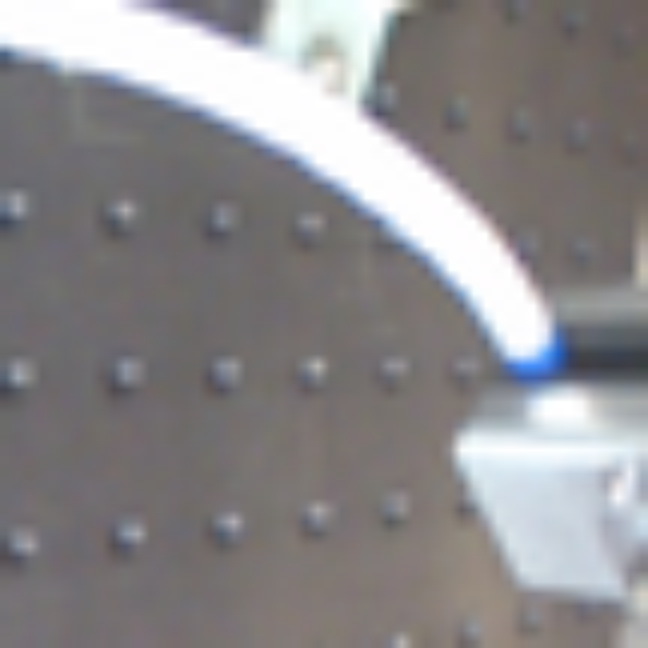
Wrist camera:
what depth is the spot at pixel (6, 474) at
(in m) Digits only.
0.233
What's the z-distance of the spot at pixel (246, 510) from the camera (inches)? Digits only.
10.6
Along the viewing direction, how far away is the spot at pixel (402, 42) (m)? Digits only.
0.304
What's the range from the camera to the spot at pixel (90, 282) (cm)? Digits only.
24.7
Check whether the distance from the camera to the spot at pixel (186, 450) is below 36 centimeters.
yes
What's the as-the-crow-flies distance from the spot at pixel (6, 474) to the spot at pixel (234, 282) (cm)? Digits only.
6.1
